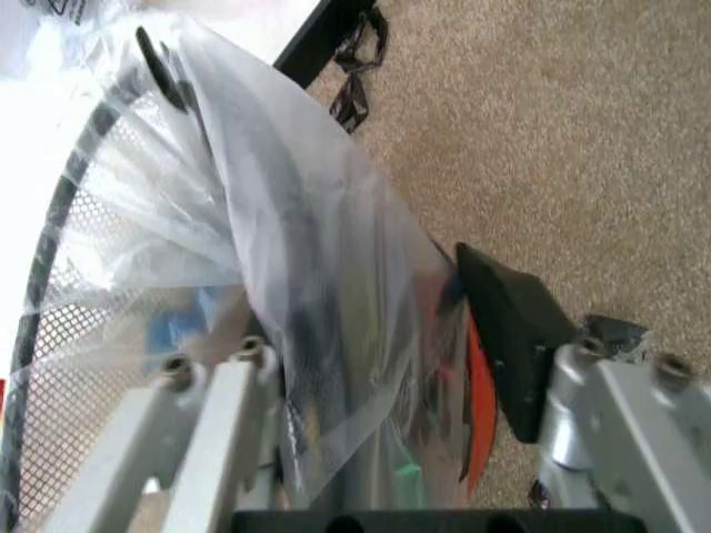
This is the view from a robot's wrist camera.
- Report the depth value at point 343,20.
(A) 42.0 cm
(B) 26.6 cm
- A
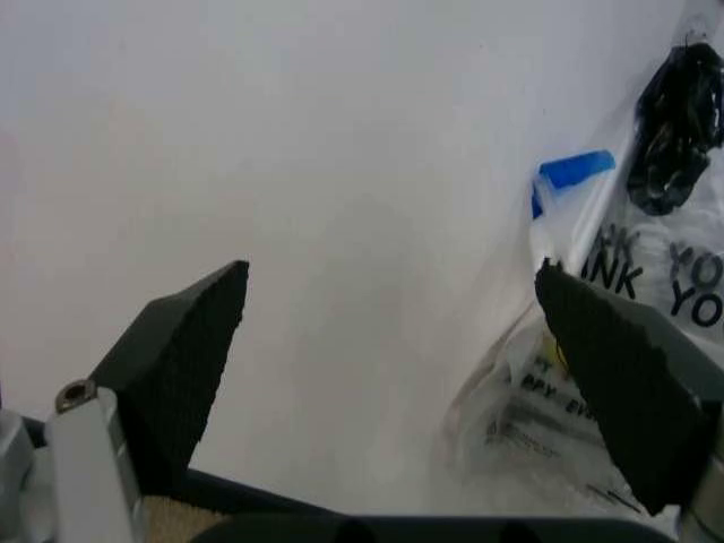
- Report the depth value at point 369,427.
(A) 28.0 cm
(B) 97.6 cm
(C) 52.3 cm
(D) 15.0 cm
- C
